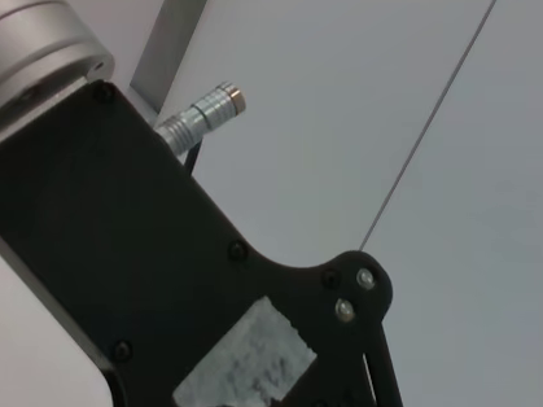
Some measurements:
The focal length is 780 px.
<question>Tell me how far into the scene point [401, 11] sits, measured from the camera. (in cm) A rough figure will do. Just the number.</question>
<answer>49</answer>
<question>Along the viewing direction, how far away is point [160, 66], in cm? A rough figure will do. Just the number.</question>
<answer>68</answer>
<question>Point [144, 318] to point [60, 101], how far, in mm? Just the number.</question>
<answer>42</answer>
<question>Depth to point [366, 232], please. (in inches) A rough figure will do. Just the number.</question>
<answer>19</answer>
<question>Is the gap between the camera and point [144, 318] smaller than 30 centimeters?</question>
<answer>Yes</answer>
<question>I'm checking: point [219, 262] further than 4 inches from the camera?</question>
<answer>Yes</answer>
